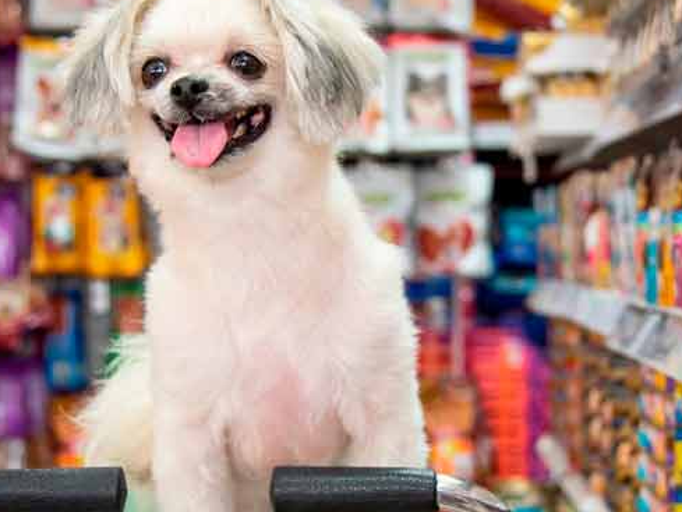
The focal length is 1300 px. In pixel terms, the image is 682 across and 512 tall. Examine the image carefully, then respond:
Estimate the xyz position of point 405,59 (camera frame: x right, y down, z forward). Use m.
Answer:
(0.21, -0.65, 4.37)

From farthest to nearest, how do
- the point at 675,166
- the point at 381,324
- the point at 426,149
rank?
the point at 426,149, the point at 675,166, the point at 381,324

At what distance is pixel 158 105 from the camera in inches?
69.3

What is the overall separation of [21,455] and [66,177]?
0.97 meters

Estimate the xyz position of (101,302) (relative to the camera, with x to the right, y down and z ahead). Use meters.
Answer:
(-0.81, 0.16, 4.44)

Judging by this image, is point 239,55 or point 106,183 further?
point 106,183

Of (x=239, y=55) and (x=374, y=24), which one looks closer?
(x=239, y=55)

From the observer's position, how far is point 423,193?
177 inches

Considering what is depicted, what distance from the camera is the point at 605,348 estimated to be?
298cm

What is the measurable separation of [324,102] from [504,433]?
3.01 m

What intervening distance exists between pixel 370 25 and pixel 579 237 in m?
1.42

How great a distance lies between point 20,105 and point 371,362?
2918 mm

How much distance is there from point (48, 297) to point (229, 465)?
2857mm

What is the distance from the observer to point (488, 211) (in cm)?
499

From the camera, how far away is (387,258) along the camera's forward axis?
73.0 inches

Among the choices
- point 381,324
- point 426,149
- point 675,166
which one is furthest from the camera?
point 426,149

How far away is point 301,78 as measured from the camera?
1772 millimetres

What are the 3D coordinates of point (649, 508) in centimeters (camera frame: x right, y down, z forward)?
(59, 48, 245)

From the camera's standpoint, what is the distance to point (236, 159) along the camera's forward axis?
1748 mm

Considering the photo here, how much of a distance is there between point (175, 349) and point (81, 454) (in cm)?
49

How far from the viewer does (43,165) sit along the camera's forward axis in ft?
15.0

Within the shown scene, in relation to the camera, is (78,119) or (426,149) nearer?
(78,119)

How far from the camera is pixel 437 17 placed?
4.45 metres
